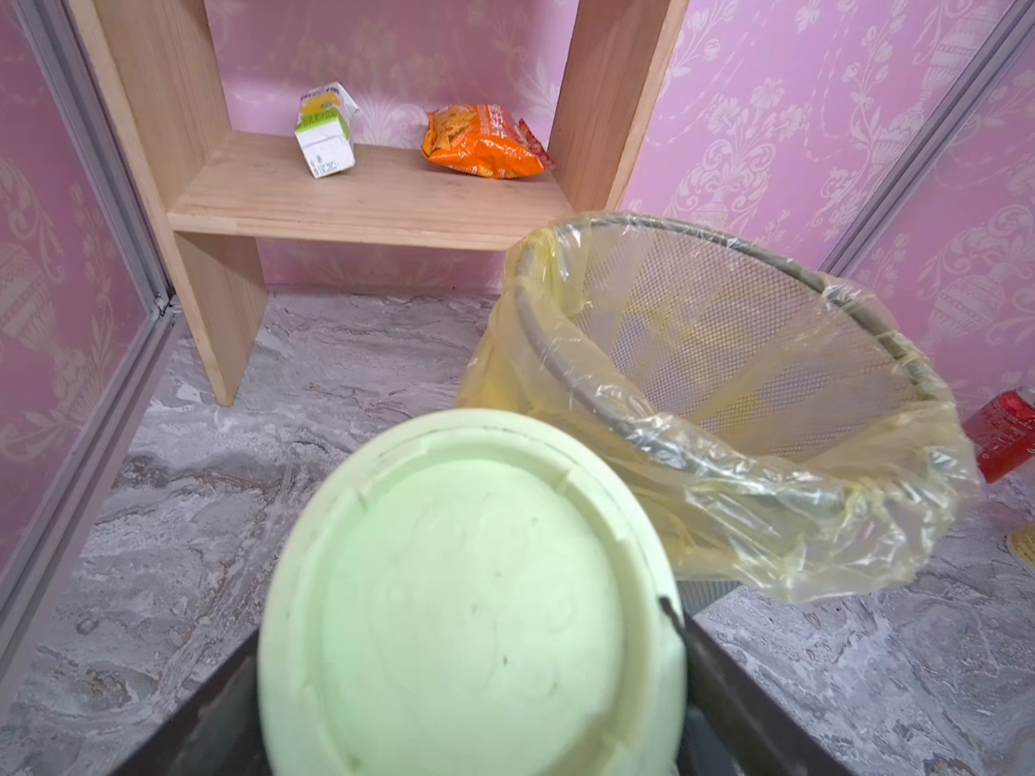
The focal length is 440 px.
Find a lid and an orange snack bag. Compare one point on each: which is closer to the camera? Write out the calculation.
Lid: pixel (471, 642), depth: about 7.5 cm
Orange snack bag: pixel (475, 141), depth: about 45.9 cm
Comparison: 7.5 < 45.9
Closer: lid
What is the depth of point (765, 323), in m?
0.326
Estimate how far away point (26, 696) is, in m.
0.302
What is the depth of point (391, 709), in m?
0.071
